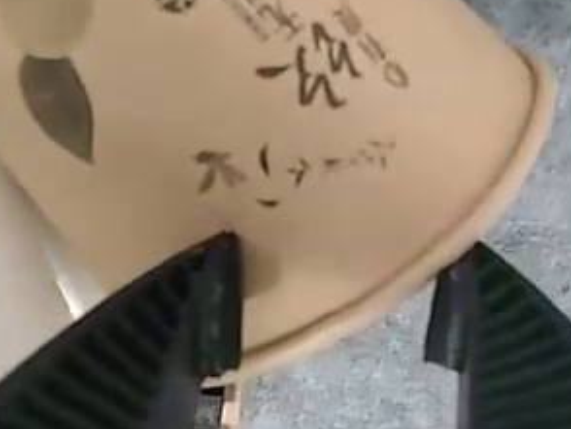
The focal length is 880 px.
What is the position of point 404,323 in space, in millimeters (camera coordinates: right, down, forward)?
(26, 24, 197)

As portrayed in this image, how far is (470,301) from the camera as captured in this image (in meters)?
0.12

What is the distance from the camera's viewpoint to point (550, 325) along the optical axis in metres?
0.11

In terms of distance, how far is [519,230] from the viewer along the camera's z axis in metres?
0.19

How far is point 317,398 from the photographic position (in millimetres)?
208

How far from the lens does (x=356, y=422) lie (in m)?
0.21

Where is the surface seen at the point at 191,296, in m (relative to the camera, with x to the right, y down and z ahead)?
(-0.013, 0.011, 0.121)

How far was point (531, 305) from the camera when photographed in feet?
0.38

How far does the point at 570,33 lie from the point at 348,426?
104mm

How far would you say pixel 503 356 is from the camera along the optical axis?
108 mm

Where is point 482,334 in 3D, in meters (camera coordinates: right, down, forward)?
(0.024, 0.015, 0.112)

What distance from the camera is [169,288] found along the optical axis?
0.399 ft

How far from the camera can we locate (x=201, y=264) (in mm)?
129
